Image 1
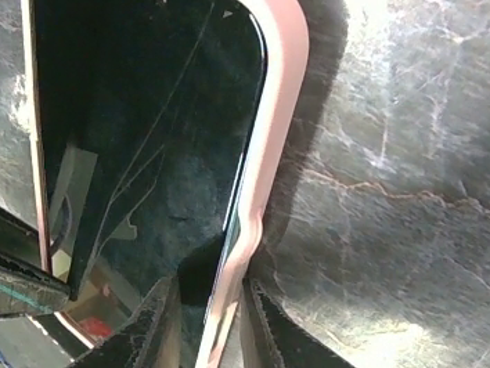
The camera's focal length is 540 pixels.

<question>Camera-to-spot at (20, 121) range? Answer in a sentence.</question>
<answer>In this image, the depth of the spot at (20, 121) is roughly 18.2 cm.</answer>
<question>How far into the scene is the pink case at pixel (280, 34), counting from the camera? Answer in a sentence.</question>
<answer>The pink case at pixel (280, 34) lies at roughly 9.9 cm from the camera.</answer>
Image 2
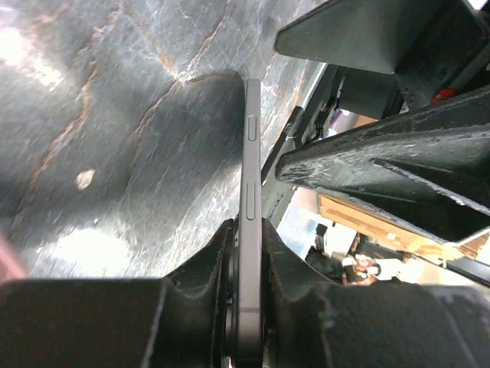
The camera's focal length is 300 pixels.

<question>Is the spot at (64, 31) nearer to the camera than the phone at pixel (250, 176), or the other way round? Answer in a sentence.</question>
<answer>The phone at pixel (250, 176) and the spot at (64, 31) differ in depth, and the closer of them is the spot at (64, 31).</answer>
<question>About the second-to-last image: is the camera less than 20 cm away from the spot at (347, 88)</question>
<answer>Yes.</answer>
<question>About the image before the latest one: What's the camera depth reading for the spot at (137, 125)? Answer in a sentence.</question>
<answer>The spot at (137, 125) sits 13.2 cm from the camera.</answer>
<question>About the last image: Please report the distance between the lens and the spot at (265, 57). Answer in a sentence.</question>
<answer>The range from the camera to the spot at (265, 57) is 18.7 cm.</answer>
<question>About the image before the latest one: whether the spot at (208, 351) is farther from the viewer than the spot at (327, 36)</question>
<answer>Yes.</answer>
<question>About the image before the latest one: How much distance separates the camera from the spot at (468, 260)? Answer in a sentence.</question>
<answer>The depth of the spot at (468, 260) is 11.0 cm.</answer>
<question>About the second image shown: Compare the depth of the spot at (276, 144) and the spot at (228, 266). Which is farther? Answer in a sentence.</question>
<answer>Between the spot at (276, 144) and the spot at (228, 266), the object deeper in the scene is the spot at (276, 144).</answer>
